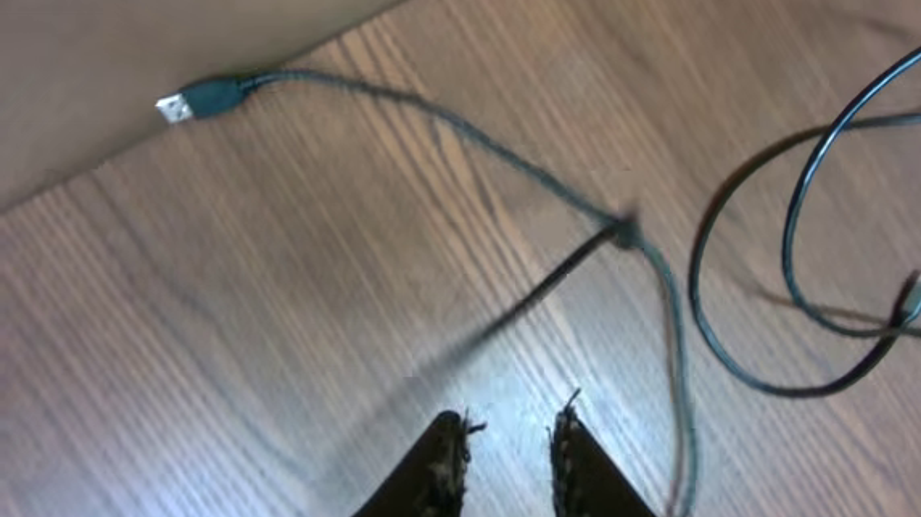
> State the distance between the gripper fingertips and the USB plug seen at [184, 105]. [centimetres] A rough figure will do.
Around 27 cm to the USB plug seen at [184, 105].
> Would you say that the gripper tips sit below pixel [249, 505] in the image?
No.
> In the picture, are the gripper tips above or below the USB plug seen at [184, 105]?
In the picture, the gripper tips are below the USB plug seen at [184, 105].
